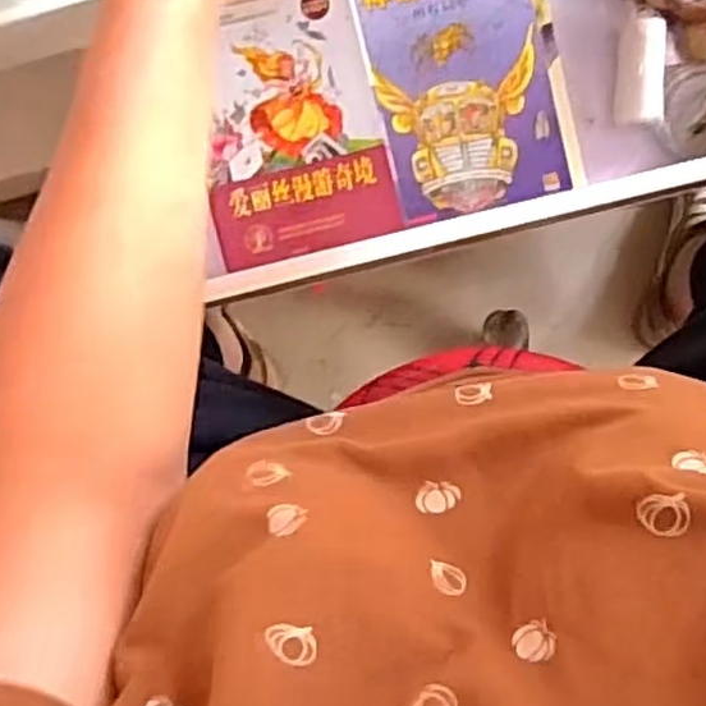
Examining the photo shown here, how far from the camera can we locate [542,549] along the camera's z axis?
281 mm

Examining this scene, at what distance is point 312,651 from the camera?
25.6cm

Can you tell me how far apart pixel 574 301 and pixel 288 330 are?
30.4 centimetres

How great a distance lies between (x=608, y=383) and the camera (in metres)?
0.332

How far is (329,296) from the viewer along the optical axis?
0.907 meters

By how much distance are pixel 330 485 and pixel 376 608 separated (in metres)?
0.057

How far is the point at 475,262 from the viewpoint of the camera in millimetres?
907

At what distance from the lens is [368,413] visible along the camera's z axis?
0.357 meters

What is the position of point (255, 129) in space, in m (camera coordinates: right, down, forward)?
(-0.078, -0.179, 0.696)

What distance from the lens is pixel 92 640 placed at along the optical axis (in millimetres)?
281

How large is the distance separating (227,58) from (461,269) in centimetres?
34.0

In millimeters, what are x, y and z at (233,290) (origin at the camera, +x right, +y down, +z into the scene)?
(-81, -42, 591)

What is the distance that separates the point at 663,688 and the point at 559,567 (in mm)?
53

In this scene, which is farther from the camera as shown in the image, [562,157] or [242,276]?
[562,157]

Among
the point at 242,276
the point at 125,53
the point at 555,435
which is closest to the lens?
the point at 555,435

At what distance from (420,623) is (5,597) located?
0.140 metres

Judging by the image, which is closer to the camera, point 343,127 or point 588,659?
point 588,659

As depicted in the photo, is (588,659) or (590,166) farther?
(590,166)

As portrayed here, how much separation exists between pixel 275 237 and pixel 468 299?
0.934 ft

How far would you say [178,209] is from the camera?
1.233 ft

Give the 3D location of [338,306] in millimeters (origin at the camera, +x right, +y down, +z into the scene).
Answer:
(-15, -49, 913)

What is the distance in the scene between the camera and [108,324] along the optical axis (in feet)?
1.190

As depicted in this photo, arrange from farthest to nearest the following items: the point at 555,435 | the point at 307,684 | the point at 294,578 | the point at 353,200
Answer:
the point at 353,200 → the point at 555,435 → the point at 294,578 → the point at 307,684
